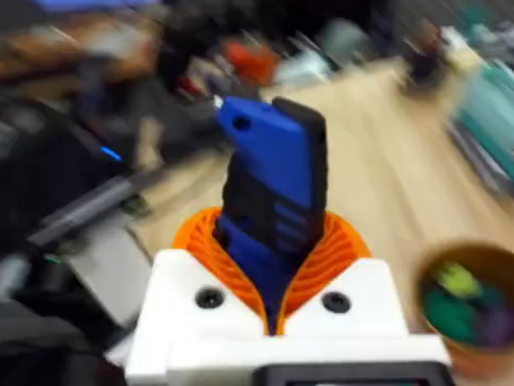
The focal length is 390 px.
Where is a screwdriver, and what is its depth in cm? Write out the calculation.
Location: (271, 183)
Edge pixels: (221, 215), (324, 217)
Apparent size = sqrt((324 - 221)^2 + (217 - 215)^2) = 103 px
Physical size ≈ 4.3 cm
Distance from the camera = focal length * physical size / apparent size = 390 * 4.3 / 103 = 16.3 cm
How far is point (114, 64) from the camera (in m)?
1.41
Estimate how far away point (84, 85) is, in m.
1.36
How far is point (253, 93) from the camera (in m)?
0.76
